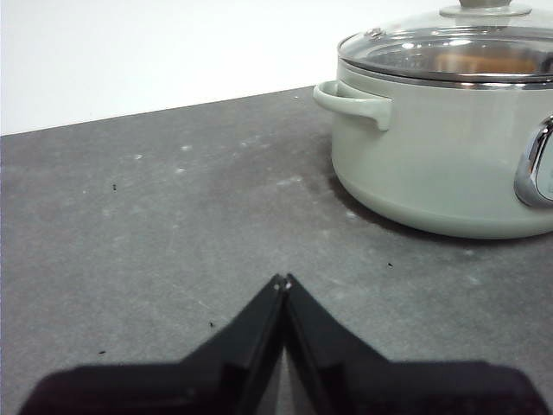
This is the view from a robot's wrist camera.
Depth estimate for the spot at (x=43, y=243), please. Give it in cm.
Estimated at 37.3 centimetres.
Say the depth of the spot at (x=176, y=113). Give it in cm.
The depth is 68.7 centimetres.
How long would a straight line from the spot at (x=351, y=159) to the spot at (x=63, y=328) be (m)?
Roughly 0.262 metres.
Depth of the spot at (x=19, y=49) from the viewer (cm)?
About 60.8 centimetres from the camera.
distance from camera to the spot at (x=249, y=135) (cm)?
Looks like 57.9 centimetres.
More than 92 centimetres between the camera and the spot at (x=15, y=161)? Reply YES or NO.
NO
